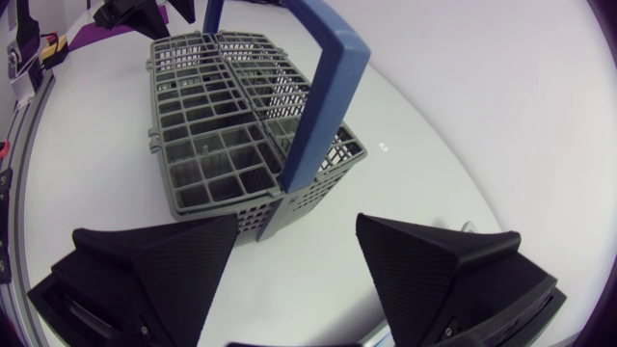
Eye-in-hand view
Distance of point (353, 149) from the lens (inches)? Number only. 7.1
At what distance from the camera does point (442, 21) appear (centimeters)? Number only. 40.3
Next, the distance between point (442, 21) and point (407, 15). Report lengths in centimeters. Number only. 11.2
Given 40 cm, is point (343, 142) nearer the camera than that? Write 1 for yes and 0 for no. 1
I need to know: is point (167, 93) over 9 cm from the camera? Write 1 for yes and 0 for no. 1
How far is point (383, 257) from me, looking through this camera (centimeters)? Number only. 7.6
